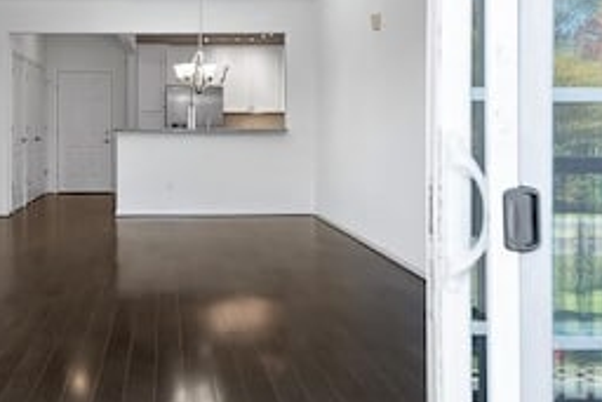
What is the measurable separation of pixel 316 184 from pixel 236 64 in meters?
3.20

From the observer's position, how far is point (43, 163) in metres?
10.2

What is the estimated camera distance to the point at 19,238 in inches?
241

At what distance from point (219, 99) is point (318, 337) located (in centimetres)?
723

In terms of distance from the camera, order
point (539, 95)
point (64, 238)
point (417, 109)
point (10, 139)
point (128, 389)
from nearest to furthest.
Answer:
1. point (539, 95)
2. point (128, 389)
3. point (417, 109)
4. point (64, 238)
5. point (10, 139)

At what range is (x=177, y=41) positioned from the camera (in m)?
10.0

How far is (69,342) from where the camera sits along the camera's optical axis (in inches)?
128

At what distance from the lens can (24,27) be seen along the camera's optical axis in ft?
23.7

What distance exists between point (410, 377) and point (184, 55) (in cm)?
829

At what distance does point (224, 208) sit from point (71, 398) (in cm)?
553

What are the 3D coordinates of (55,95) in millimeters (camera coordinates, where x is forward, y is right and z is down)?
(10365, -4075, -1746)

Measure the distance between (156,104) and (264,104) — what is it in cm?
179

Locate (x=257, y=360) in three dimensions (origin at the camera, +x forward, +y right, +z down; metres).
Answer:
(3.13, -0.23, 0.72)

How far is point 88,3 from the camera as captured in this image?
286 inches

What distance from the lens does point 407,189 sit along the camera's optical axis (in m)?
5.18

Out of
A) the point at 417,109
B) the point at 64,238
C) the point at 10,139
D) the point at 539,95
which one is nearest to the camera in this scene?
the point at 539,95

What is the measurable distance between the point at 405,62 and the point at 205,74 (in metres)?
3.75

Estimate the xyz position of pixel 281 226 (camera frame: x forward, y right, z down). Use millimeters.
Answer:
(7344, -273, 256)

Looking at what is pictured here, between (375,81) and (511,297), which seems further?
(375,81)

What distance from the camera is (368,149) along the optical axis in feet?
20.0

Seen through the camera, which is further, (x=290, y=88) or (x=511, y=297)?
(x=290, y=88)

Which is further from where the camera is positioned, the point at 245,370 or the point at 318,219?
the point at 318,219

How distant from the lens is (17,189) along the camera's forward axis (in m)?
8.11
